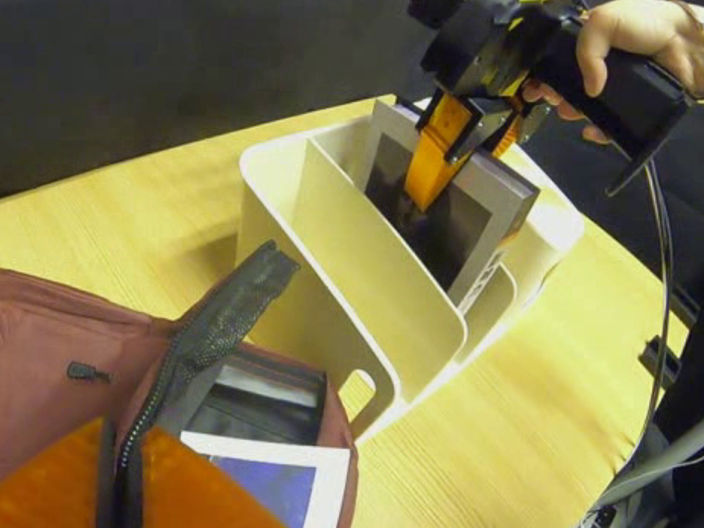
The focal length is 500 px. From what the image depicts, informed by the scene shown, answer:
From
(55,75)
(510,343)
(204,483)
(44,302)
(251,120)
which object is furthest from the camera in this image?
(251,120)

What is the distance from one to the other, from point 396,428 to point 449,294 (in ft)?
0.486

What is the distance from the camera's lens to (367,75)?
0.810 m

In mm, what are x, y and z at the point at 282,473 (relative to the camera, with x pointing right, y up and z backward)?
(-33, -163, -311)

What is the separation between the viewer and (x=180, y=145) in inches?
25.51

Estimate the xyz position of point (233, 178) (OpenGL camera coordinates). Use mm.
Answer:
(-159, 132, -640)

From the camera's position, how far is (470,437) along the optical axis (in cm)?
45.5

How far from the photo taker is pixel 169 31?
0.475m

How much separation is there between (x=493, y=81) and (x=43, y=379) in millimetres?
378

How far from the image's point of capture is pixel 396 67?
0.850 metres

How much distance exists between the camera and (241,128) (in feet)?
2.306

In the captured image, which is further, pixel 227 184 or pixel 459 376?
pixel 227 184

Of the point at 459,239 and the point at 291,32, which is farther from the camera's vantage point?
the point at 291,32

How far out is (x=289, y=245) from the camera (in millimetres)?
374

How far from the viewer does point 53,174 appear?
0.523 meters

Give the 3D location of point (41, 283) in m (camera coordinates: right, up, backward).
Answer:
(-0.236, -0.021, -0.319)

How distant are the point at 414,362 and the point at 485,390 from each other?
0.124 metres

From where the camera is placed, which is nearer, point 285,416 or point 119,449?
point 119,449

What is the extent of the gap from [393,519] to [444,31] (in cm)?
40.6

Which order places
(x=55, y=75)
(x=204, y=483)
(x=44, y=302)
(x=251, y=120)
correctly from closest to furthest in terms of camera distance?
(x=204, y=483) → (x=44, y=302) → (x=55, y=75) → (x=251, y=120)

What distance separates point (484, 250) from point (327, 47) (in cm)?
49.4

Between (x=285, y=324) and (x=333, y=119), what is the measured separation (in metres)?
0.522

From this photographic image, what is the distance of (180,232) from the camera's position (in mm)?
547
